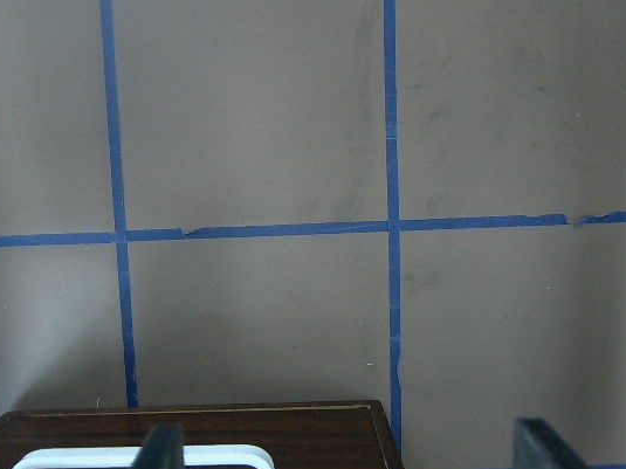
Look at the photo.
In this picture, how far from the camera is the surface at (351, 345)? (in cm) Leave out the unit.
49.9
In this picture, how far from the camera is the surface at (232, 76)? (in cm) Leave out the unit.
47.0
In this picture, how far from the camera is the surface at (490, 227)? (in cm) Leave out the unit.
48.7
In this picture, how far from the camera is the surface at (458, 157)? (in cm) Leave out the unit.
47.9
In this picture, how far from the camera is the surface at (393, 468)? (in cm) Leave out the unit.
38.4
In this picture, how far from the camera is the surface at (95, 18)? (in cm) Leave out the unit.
46.3
